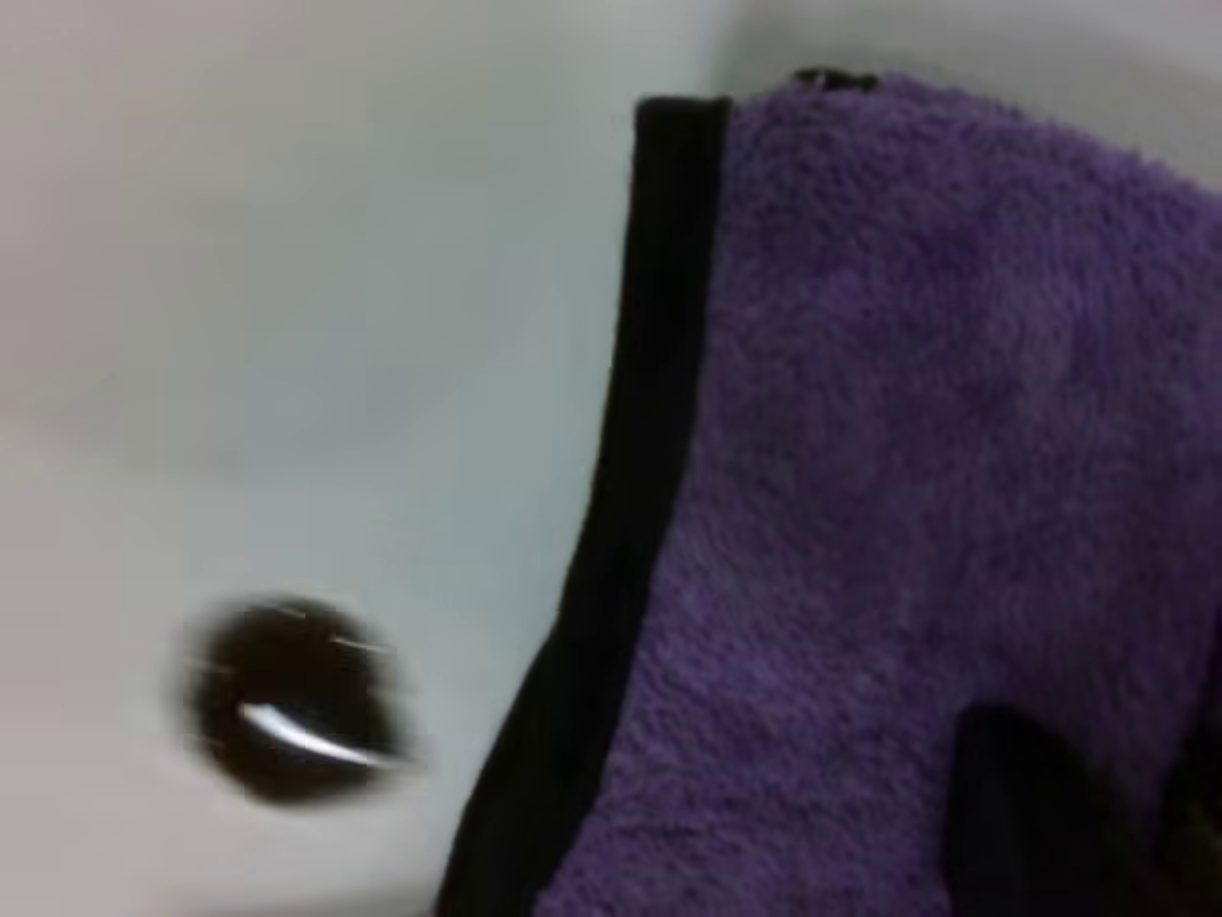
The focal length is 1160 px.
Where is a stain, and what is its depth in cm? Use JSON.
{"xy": [293, 698], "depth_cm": 14.8}
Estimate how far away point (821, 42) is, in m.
0.124
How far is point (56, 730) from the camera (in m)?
0.154
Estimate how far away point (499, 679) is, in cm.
14.4
